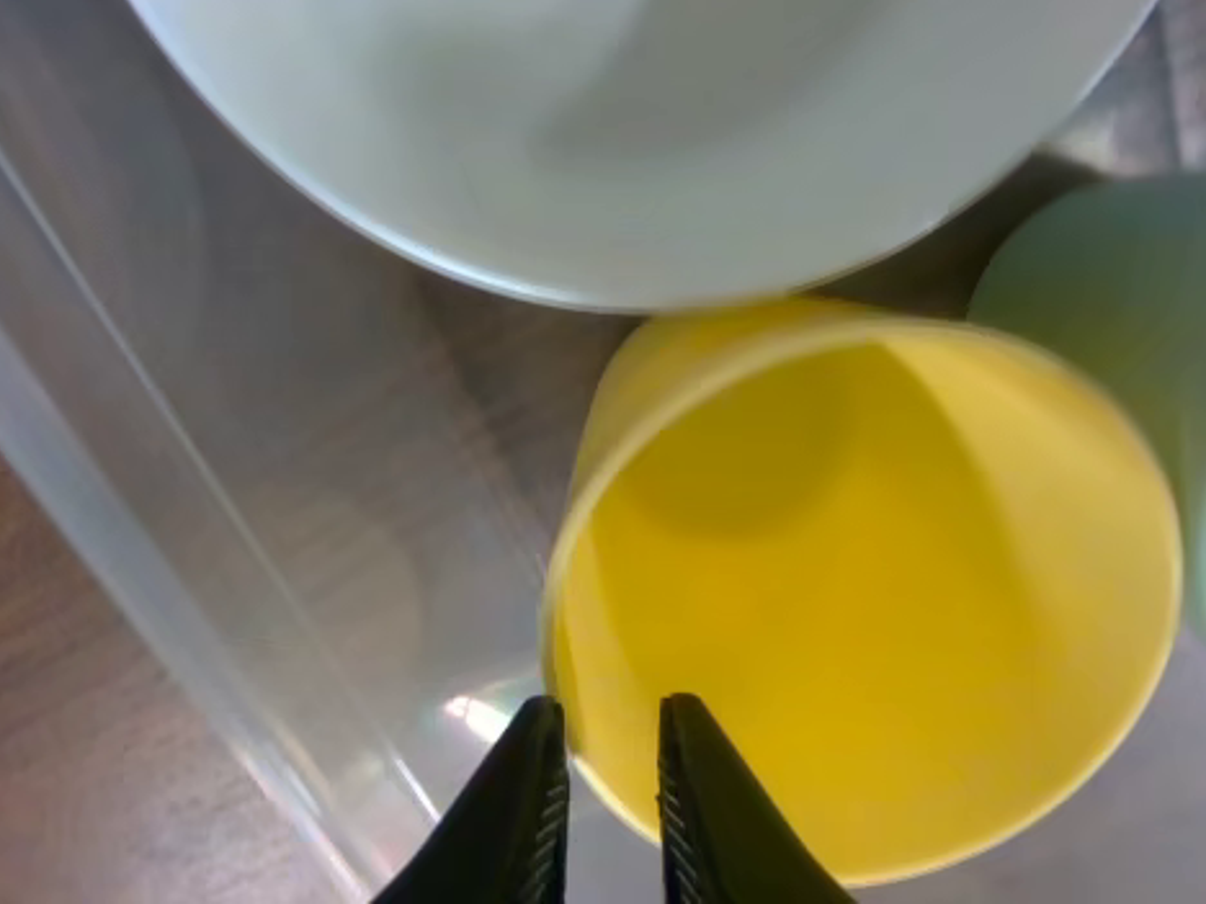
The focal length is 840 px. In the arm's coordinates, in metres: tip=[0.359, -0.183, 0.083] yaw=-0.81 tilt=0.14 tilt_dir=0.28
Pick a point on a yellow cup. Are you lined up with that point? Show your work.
Yellow cup: pixel (867, 557)
Going straight down, the gripper lands at: (591, 458)
Error right in the image: about 0.050 m
Error up in the image: about -0.007 m
Image right, in the arm's axes = (cos(yaw), sin(yaw)) = (cos(-0.81), sin(-0.81)) = (0.689, -0.724)
Image up, in the arm's axes = (-sin(yaw), cos(yaw)) = (0.724, 0.689)
Move = error right * image right + error up * image up = 0.050 * (0.689, -0.724) + (-0.007) * (0.724, 0.689) = (0.029, -0.041) m
Target = tip + move = (0.359, -0.183) + (0.029, -0.041) = (0.388, -0.224) m
Distance to move = sqrt(0.029^2 + (-0.041)^2) = 0.050 m
Lined up (within 0.02 m)? 0.050 >= 0.02, so no
